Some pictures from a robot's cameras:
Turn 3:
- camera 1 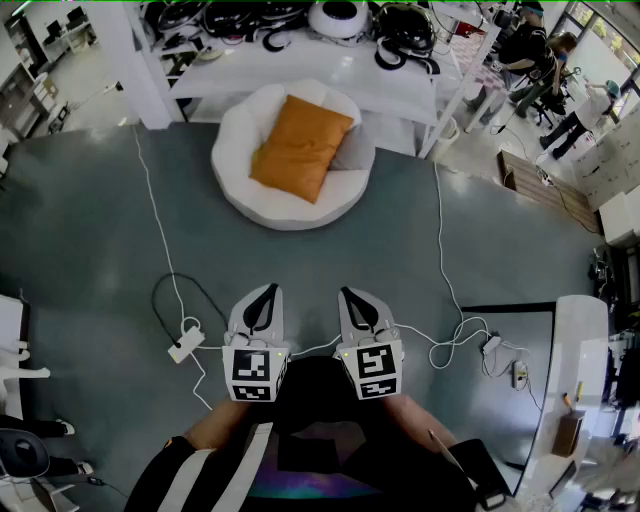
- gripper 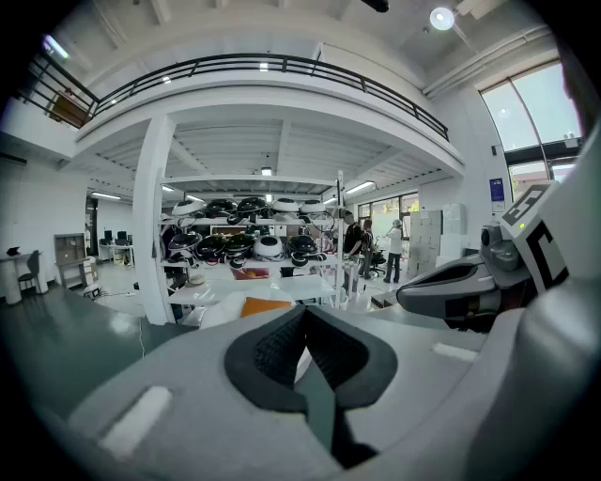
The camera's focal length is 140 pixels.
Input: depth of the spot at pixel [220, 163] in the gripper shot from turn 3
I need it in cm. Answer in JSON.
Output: {"value_cm": 280}
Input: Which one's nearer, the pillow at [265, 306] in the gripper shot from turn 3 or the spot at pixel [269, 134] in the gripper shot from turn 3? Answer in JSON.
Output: {"value": "pillow at [265, 306] in the gripper shot from turn 3"}
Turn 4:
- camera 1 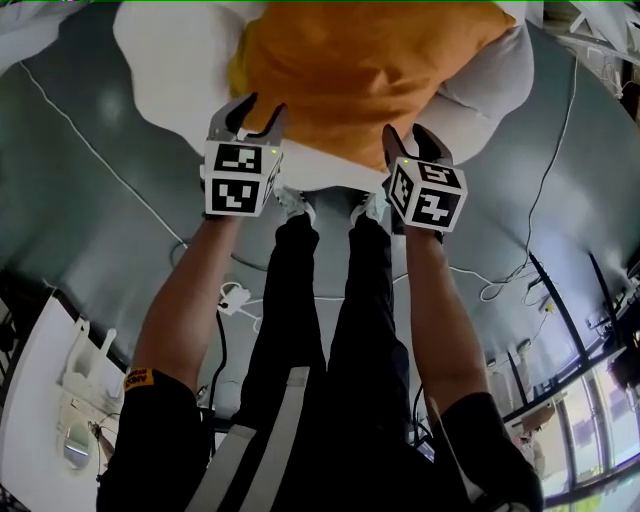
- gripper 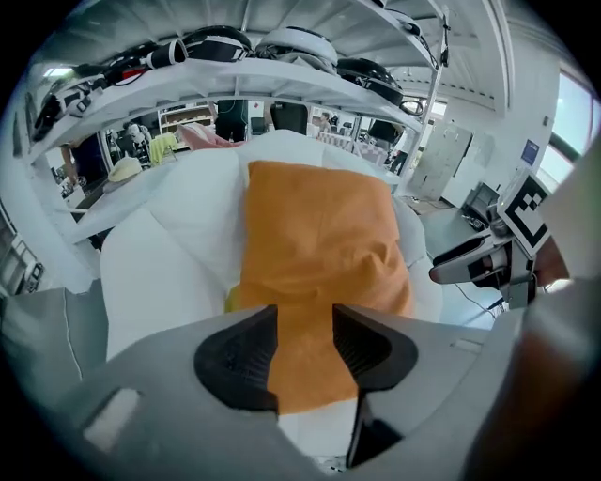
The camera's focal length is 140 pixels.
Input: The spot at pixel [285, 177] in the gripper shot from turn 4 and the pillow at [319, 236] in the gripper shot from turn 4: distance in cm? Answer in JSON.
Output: {"value_cm": 14}
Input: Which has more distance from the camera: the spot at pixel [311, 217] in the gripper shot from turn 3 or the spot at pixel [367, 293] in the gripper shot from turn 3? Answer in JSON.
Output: {"value": "spot at pixel [367, 293] in the gripper shot from turn 3"}
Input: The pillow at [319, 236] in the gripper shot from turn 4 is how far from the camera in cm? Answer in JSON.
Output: {"value_cm": 24}
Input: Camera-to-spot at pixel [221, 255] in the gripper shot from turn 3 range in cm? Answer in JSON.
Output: {"value_cm": 135}
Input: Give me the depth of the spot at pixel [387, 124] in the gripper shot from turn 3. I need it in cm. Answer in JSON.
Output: {"value_cm": 139}
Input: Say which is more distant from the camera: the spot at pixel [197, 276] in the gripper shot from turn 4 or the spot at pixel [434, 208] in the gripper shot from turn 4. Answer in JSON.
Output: {"value": "spot at pixel [434, 208] in the gripper shot from turn 4"}
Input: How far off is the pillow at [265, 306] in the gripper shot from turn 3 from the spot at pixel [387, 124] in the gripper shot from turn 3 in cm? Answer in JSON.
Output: {"value_cm": 249}
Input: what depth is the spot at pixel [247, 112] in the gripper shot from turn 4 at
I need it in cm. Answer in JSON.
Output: {"value_cm": 133}
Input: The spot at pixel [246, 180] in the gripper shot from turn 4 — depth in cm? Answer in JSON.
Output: {"value_cm": 30}
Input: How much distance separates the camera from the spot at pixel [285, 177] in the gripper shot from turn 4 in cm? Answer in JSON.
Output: {"value_cm": 27}
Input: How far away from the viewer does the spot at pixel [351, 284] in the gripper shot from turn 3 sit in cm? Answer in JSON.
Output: {"value_cm": 243}
